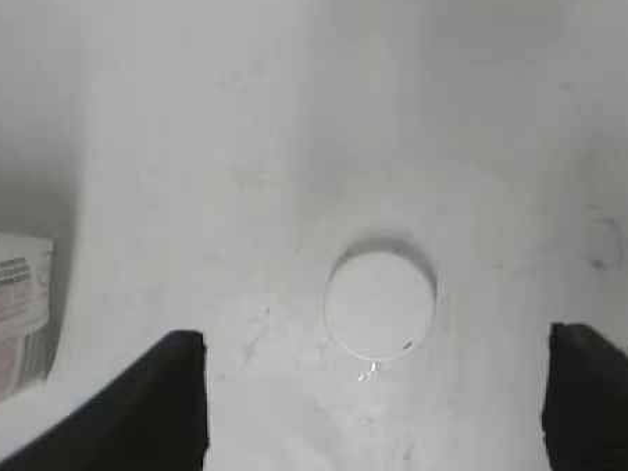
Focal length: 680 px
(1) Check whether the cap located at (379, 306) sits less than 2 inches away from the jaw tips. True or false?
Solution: False
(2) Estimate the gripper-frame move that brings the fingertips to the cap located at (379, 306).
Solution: Right by 0.1 inches, down by 1.8 inches, forward by 4.0 inches
